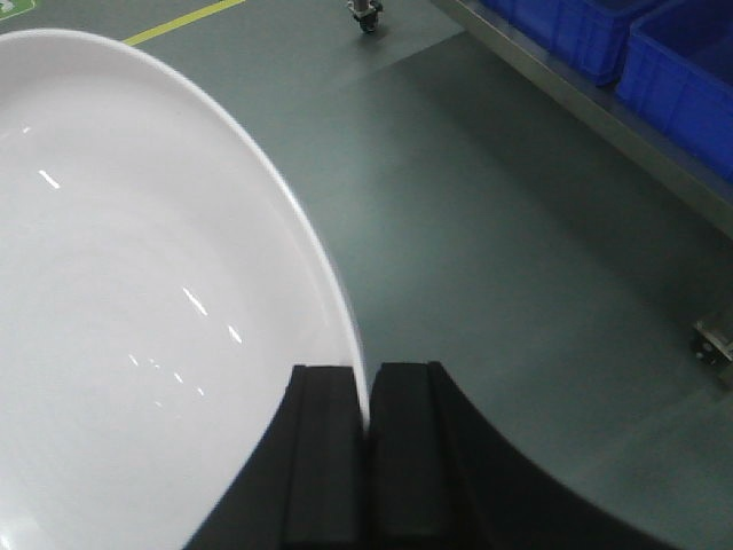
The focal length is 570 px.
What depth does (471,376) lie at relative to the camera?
3.988 feet

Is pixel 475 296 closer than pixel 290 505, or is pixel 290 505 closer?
pixel 290 505

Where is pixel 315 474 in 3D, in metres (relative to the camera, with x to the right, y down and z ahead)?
(-0.007, 0.031, 0.082)

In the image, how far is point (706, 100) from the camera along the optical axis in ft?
2.949

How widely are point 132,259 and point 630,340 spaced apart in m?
1.264

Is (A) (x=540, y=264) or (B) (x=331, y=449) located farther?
(A) (x=540, y=264)

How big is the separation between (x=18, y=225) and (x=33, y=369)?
0.137ft

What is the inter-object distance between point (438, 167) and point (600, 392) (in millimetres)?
705

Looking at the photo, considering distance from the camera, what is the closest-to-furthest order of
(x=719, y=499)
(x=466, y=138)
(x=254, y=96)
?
(x=719, y=499), (x=466, y=138), (x=254, y=96)

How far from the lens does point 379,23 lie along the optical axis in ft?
6.423

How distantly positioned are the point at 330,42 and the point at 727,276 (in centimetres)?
136.2

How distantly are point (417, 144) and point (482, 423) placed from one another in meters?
1.561

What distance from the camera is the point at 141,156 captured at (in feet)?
0.490

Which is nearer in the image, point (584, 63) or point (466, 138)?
point (584, 63)

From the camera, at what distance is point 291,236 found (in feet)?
0.449

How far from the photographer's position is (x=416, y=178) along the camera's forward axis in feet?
5.039

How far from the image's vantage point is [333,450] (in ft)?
0.286

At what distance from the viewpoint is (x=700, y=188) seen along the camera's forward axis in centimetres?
93.7

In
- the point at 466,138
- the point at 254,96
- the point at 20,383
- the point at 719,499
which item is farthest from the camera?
the point at 254,96

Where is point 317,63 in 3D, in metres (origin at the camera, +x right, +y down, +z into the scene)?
(-0.155, -0.635, 1.855)

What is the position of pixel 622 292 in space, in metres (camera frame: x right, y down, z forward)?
(0.585, 0.080, 1.297)

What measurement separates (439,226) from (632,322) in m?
0.494

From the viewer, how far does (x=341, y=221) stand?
4.828ft
